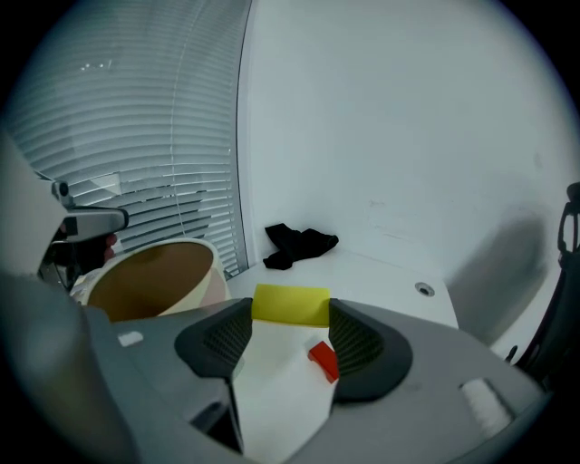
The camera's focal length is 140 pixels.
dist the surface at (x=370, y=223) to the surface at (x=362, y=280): 204 mm
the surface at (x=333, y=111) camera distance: 401 mm
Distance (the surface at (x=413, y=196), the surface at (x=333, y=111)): 404 mm
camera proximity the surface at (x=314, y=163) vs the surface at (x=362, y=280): The surface at (x=362, y=280)
